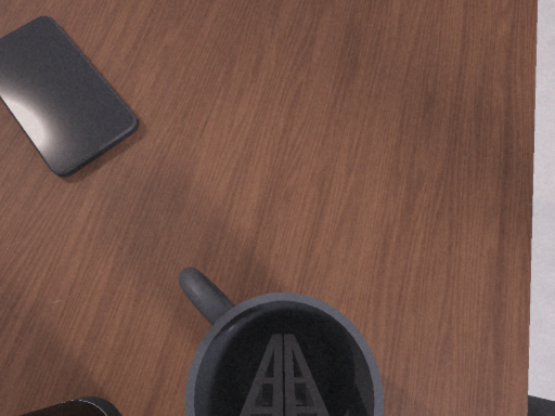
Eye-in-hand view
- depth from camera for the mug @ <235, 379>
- About 8.4 inches from the camera.
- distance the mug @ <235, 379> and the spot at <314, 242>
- Somewhere around 4.0 inches.
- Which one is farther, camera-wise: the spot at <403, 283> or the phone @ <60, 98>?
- Farther: the phone @ <60, 98>
